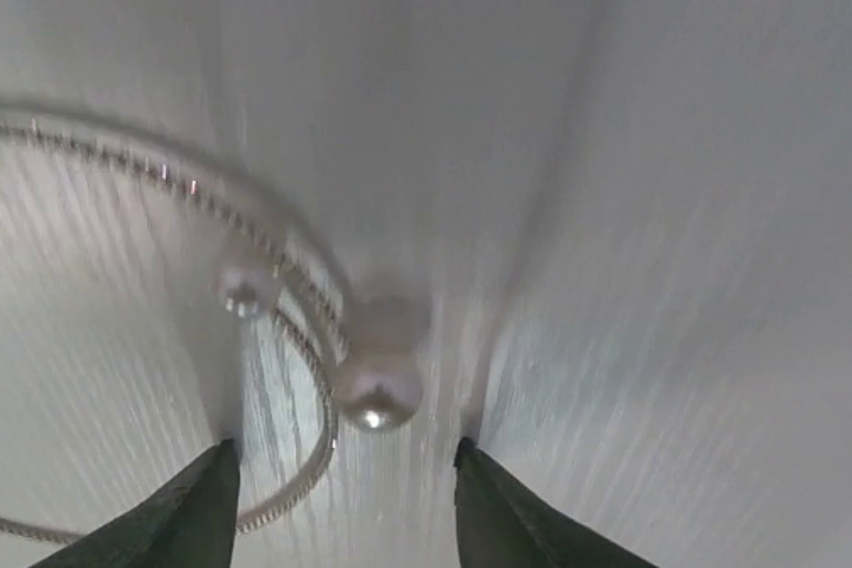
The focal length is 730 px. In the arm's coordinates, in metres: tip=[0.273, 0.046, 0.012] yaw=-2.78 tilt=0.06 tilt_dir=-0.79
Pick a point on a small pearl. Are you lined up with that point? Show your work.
Small pearl: pixel (379, 389)
Going straight down, the gripper lands at: (345, 450)
Error right in the picture ≈ 0.006 m
Error up in the picture ≈ 0.019 m
Picture right, in the arm's axes = (cos(yaw), sin(yaw)) = (cos(-2.78), sin(-2.78)) = (-0.935, -0.354)
Picture up, in the arm's axes = (-sin(yaw), cos(yaw)) = (0.354, -0.935)
Move = error right × picture right + error up × picture up = 0.006 × (-0.935, -0.354) + 0.019 × (0.354, -0.935) = (0.001, -0.020) m
Goal = tip + move = (0.273, 0.046) + (0.001, -0.020) = (0.274, 0.026) m
Length of the move = √(0.001² + (-0.020)²) = 0.02002 m
Lined up (within 0.02 m)? 0.02002 ≥ 0.02, so no
